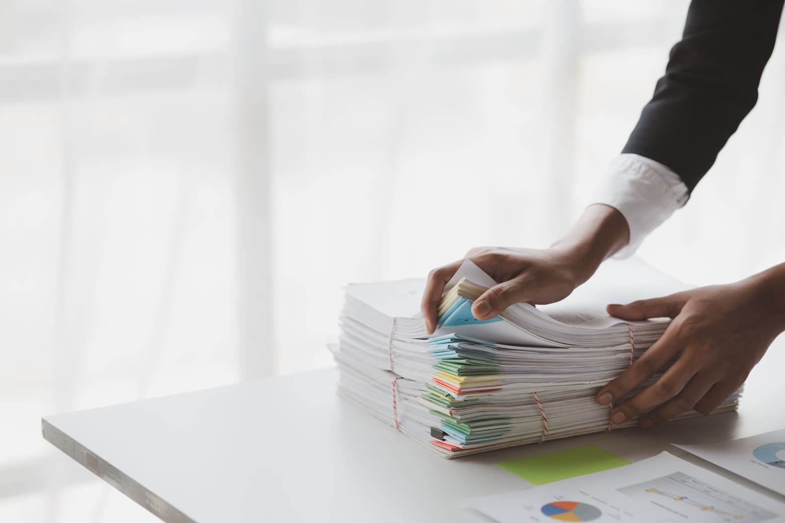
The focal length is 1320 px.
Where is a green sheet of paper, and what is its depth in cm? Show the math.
Location: (562, 463)
Edge pixels: (496, 463), (626, 460)
Size in the image = sqrt((626 - 496)^2 + (463 - 460)^2) = 130 px
Physical size: about 9.9 cm
Depth = focal length * physical size / size in the image = 1320 * 9.9 / 130 = 100.5 cm
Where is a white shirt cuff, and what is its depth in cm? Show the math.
Location: (640, 195)
Edge pixels: (634, 252), (637, 154)
Size in the image = sqrt((637 - 634)^2 + (252 - 154)^2) = 98 px
Physical size: about 9.0 cm
Depth = focal length * physical size / size in the image = 1320 * 9.0 / 98 = 121.2 cm
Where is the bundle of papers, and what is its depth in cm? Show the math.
Location: (494, 357)
Edge pixels: (340, 373), (735, 395)
Size in the image = sqrt((735 - 340)^2 + (395 - 373)^2) = 396 px
Physical size: about 31.1 cm
Depth = focal length * physical size / size in the image = 1320 * 31.1 / 396 = 103.7 cm
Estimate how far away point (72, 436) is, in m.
1.035
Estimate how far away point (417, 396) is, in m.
1.032
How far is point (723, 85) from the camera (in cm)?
124.5
